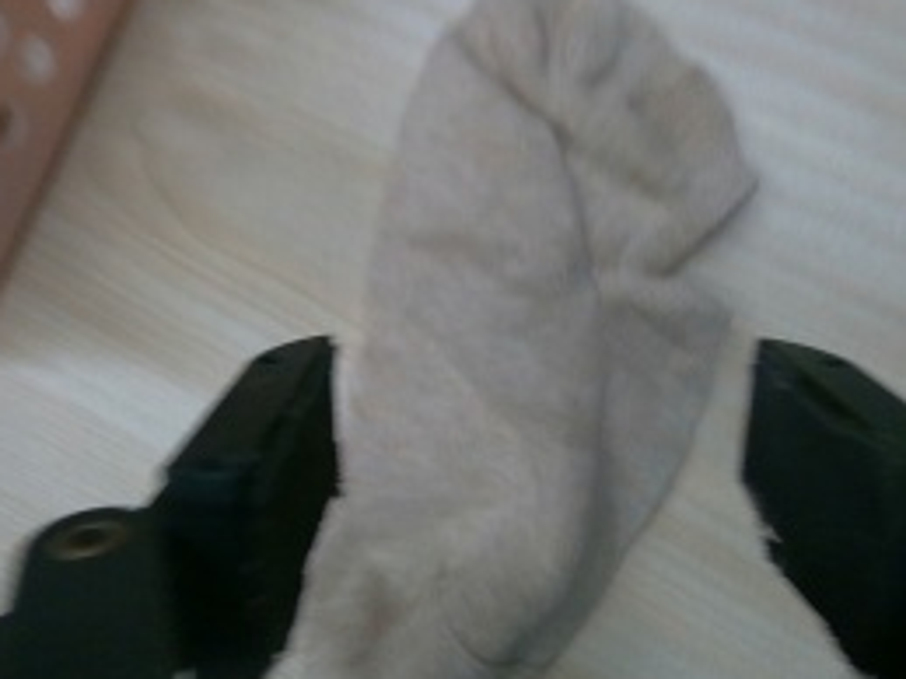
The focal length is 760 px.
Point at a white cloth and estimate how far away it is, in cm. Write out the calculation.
Pixel: (529, 365)
Edge pixels: (366, 336), (695, 417)
Apparent span = √((695 - 366)² + (417 - 336)²) = 339 px
Actual span ≈ 7.7 cm
Depth = focal length × actual span / apparent span = 760 × 7.7 / 339 = 17.3 cm
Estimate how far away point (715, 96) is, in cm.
16.9
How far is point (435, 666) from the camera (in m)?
0.17
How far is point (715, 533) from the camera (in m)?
0.17
